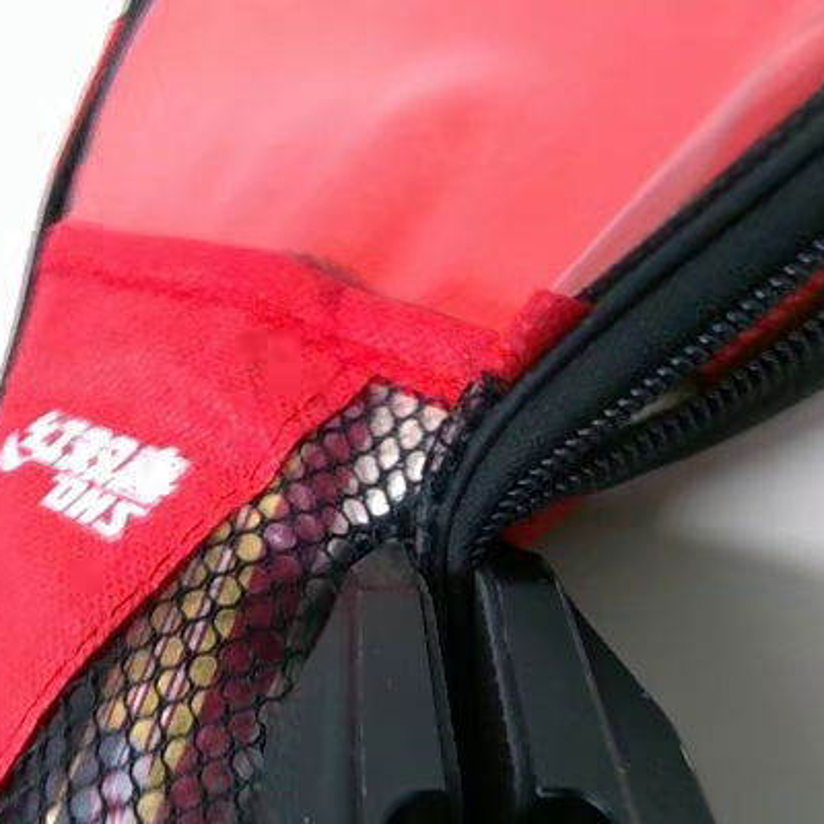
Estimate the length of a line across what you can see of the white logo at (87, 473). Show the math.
True size ≈ 1.4 cm
Edges: (66, 517), (110, 429)
Size in the image = √((110 − 66)² + (517 − 429)²) = 98 px
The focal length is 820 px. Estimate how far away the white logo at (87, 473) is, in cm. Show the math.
Distance from the camera = focal length × true size ÷ size in the image = 820 × 1.4 ÷ 98 = 11.7 cm
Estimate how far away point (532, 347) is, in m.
0.081
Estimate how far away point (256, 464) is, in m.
0.104
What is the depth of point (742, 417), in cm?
7.9
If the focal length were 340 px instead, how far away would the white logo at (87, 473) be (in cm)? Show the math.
Distance from the camera = focal length × true size ÷ size in the image = 340 × 1.4 ÷ 98 = 4.9 cm
